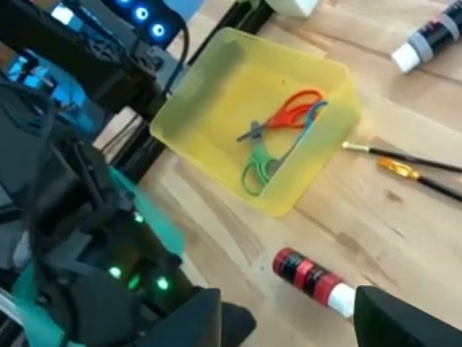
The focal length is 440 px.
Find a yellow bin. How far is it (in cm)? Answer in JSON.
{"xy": [247, 73], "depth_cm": 65.6}
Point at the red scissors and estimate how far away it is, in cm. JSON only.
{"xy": [289, 119], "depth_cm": 57.4}
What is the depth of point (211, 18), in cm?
75.4
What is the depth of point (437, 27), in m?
0.468
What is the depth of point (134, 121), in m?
0.769
